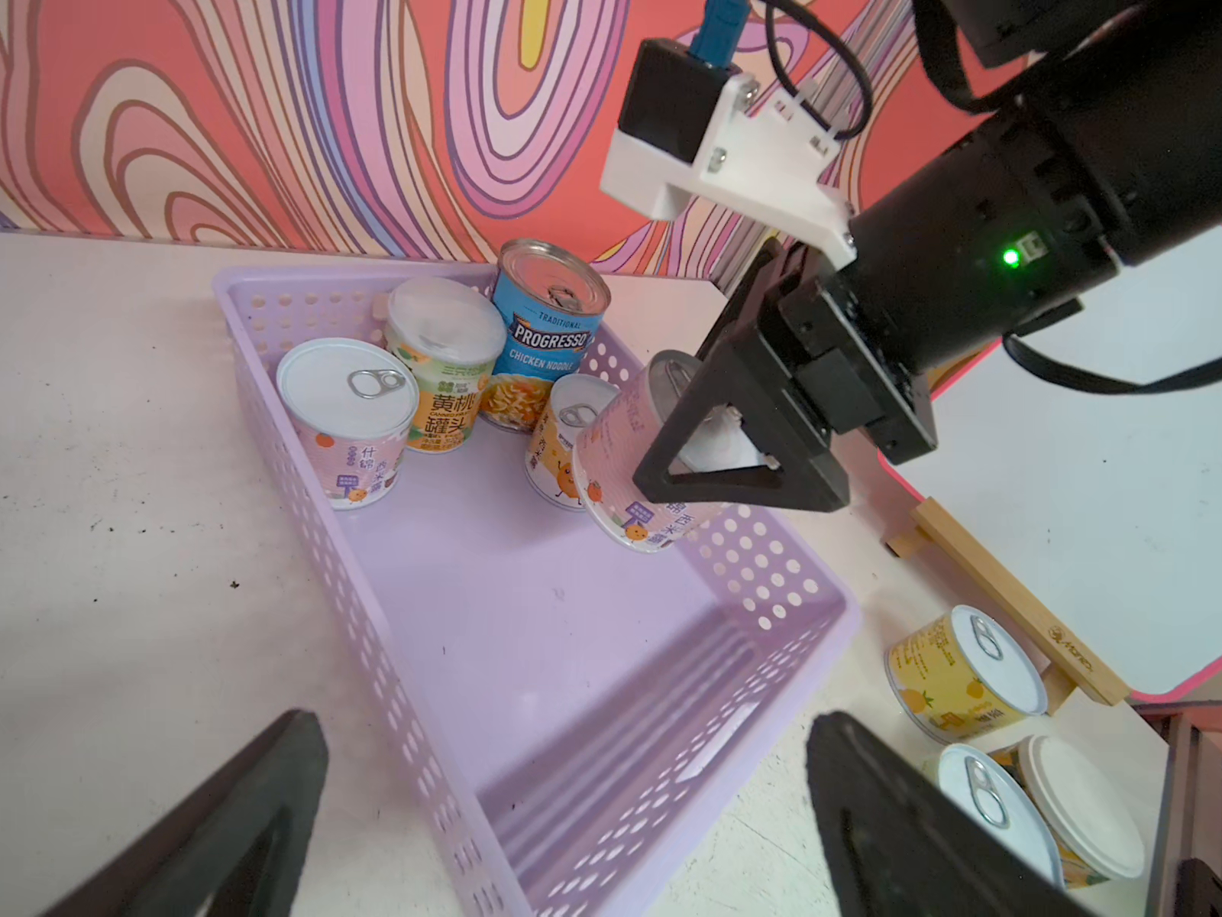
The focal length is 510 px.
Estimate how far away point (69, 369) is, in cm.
29.9
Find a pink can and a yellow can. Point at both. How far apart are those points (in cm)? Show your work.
Pink can: pixel (350, 390), depth ≈ 28.7 cm
Yellow can: pixel (961, 673), depth ≈ 35.2 cm
Offset across the image ≈ 43.0 cm
Depth offset = 35.2 - 28.7 = 6.5 cm
Total distance = sqrt(offset across the image^2 + depth offset^2) = sqrt(43.0^2 + 6.5^2) = 43.5 cm
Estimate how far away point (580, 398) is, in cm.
36.6
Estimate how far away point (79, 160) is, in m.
0.366
